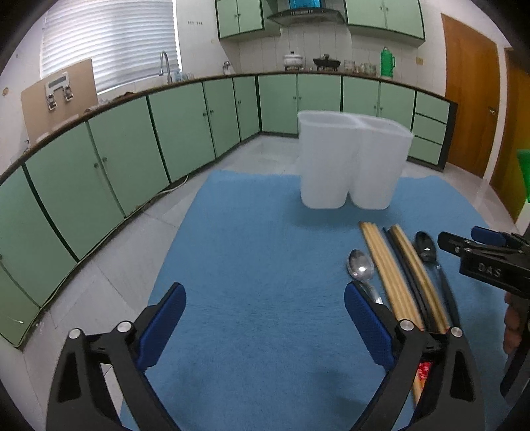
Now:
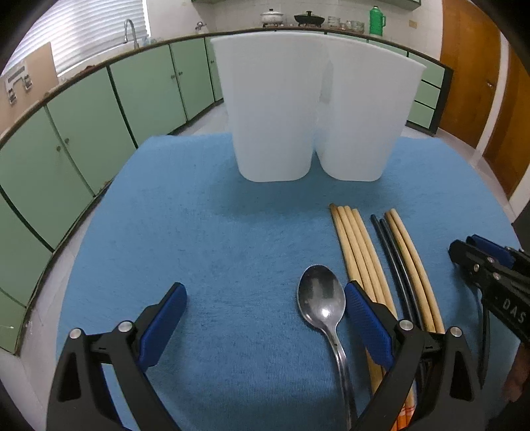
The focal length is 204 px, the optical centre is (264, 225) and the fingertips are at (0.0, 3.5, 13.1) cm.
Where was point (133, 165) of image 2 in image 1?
[210, 192]
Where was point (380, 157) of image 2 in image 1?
[387, 193]
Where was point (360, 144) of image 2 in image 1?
[375, 185]
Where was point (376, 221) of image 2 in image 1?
[387, 232]
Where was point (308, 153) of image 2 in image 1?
[345, 191]
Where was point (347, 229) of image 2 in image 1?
[371, 238]
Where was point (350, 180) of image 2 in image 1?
[369, 208]
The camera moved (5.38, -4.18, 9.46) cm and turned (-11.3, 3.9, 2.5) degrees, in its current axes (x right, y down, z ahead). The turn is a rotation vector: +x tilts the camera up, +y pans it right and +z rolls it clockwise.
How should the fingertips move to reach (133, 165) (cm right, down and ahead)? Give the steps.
Same point in image 1: (210, 192)
Lens distortion: too large to triangulate
Depth ≈ 22.0 cm
Right of the camera ≈ -17.4 cm
Down from the camera ≈ -7.9 cm
From the fingertips = (right, down, depth) − fingertips = (-17.4, -7.9, 22.0) − (0.0, 3.5, 13.1) = (-17.4, -11.4, 8.9) cm
Between the fingers? no
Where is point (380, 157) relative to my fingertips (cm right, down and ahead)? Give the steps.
Same point in image 1: (387, 193)
Lens distortion: too large to triangulate
Depth ≈ 15.0 cm
Right of the camera ≈ 10.1 cm
Down from the camera ≈ -5.9 cm
From the fingertips = (right, down, depth) − fingertips = (10.1, -5.9, 15.0) − (0.0, 3.5, 13.1) = (10.1, -9.4, 1.9) cm
Between the fingers? no
